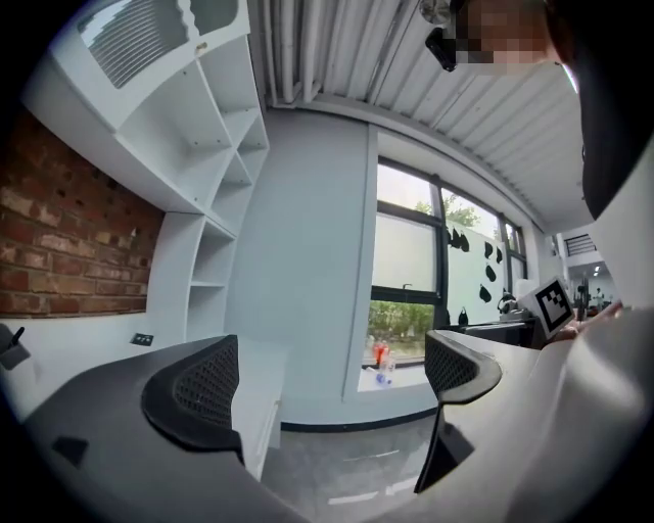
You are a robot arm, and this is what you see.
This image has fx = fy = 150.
Operator: Need the closer of the spot at pixel 405,318 and the spot at pixel 273,349 to the camera. Use a full sentence.
Robot: In the comparison between the spot at pixel 405,318 and the spot at pixel 273,349, the closer to the camera is the spot at pixel 273,349.
Operator: In this picture, how far from the camera is the spot at pixel 409,223? Use a full sentence.
Robot: In camera coordinates, the spot at pixel 409,223 has a depth of 147.3 cm.
Operator: Depth check: is the spot at pixel 359,214 in front of the spot at pixel 195,304 from the camera's point of view? Reply YES or NO.
Robot: NO
Operator: Depth-wise, the spot at pixel 400,370 or the spot at pixel 411,328: which comes first? Use a full sentence.
Robot: Measured from the camera, the closer of the spot at pixel 400,370 and the spot at pixel 411,328 is the spot at pixel 400,370.
Operator: How much is the distance from the spot at pixel 400,370 to the spot at pixel 359,214? Use a full sentence.
Robot: The 3D distance between the spot at pixel 400,370 and the spot at pixel 359,214 comes to 136.7 cm.
